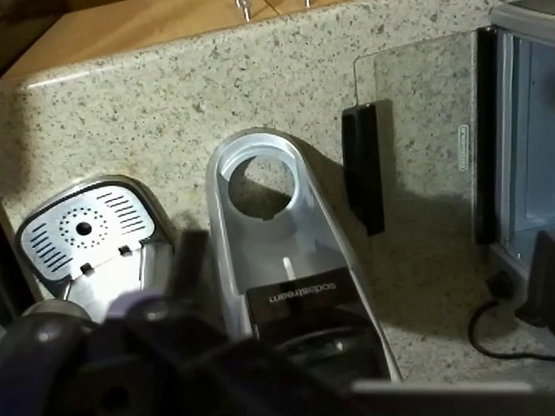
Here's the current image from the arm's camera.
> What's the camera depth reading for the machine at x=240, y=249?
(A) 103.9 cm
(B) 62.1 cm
(B)
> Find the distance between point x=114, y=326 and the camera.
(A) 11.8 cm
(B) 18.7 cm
(A)
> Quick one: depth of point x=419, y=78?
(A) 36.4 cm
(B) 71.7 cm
(B)
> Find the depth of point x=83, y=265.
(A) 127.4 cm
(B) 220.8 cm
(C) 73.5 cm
(C)
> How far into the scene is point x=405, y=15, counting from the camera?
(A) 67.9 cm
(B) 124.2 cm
(A)
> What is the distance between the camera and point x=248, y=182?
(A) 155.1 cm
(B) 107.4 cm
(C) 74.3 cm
(C)
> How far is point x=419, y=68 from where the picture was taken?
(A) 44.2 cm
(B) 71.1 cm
(B)
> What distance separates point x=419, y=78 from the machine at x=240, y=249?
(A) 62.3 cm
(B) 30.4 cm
(B)
